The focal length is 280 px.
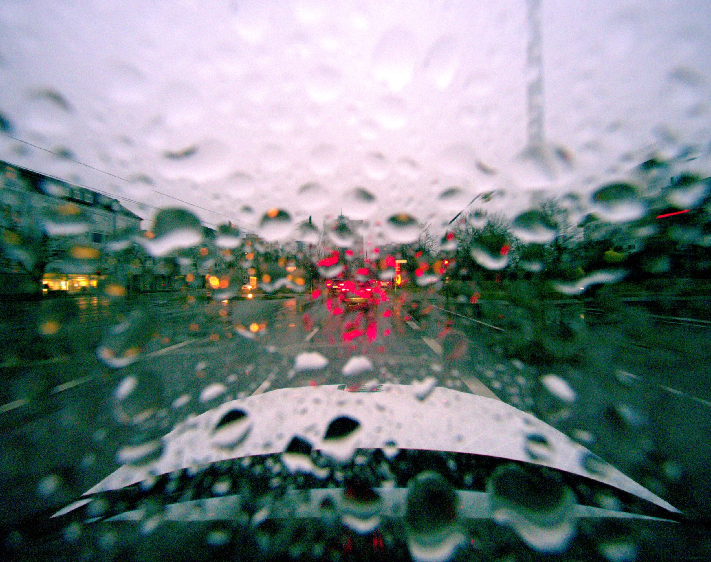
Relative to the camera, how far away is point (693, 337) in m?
6.58

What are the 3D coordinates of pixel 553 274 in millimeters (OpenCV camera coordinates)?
(38640, -1302, 54806)

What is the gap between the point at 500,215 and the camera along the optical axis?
116 ft

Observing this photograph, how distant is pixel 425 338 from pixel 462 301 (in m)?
13.7

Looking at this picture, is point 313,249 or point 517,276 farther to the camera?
point 517,276

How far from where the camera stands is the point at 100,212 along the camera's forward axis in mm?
46286

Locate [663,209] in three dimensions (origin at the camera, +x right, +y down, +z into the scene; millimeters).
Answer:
(6224, -1423, 5640)

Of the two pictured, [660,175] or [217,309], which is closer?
[660,175]

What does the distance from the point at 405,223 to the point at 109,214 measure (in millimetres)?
52052

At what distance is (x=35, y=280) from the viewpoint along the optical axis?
32.8 metres

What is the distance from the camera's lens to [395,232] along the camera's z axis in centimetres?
2601

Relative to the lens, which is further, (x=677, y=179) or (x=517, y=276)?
(x=517, y=276)

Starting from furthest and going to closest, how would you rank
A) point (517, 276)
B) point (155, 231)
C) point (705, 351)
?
point (517, 276)
point (155, 231)
point (705, 351)

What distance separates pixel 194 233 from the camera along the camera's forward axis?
73105mm

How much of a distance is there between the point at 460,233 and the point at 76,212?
59.2 meters

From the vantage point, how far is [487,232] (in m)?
34.1

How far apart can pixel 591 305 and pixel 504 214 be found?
849 inches

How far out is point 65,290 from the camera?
41.0m

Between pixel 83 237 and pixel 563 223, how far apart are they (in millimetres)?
64728

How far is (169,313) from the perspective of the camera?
23.2 metres

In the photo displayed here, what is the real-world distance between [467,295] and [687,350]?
18478mm

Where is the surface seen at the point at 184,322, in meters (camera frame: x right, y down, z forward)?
(-14.34, 3.43, 23.61)

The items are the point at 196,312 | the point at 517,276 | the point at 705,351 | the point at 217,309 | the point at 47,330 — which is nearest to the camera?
the point at 705,351
